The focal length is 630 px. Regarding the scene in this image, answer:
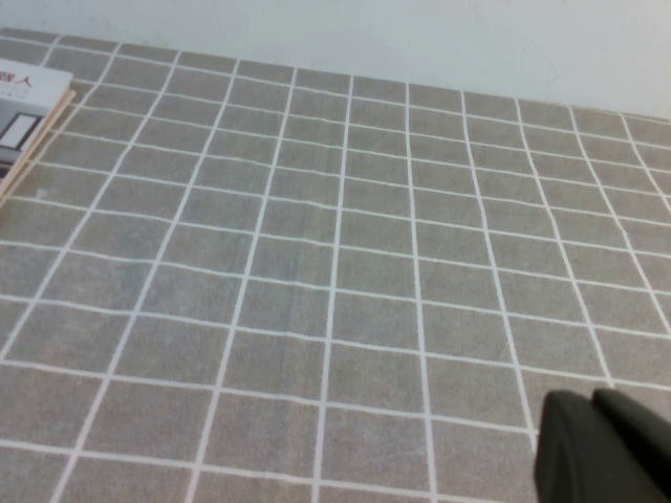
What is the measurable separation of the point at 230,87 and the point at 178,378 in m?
0.289

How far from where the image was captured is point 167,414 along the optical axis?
0.277 meters

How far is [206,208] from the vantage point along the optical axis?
0.390m

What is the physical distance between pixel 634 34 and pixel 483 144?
168 millimetres

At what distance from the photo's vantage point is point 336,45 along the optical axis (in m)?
0.541

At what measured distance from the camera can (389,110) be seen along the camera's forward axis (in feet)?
1.699

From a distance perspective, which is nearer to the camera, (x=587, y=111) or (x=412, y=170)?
(x=412, y=170)

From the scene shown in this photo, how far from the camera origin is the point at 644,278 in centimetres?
40.2

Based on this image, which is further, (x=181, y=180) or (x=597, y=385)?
(x=181, y=180)

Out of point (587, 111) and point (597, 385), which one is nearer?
point (597, 385)

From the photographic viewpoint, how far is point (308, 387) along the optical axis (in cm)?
29.9

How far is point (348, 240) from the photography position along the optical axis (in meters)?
0.386

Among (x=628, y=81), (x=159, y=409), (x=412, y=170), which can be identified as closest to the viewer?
(x=159, y=409)

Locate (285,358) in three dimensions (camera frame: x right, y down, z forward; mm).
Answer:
(-23, 46, 310)

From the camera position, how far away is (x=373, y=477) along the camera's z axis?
270 mm

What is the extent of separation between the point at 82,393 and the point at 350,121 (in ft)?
0.991

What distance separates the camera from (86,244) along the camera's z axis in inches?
13.76

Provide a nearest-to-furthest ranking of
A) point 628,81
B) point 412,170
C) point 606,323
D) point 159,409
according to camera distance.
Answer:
point 159,409 → point 606,323 → point 412,170 → point 628,81

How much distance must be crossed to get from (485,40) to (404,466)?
1.286 feet

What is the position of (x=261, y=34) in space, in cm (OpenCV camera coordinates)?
(-6.0, -19.3, 53.4)

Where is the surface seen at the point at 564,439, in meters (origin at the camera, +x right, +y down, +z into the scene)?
(0.036, 0.027, 0.099)

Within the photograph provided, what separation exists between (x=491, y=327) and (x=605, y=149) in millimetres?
254

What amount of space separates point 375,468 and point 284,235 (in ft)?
0.518
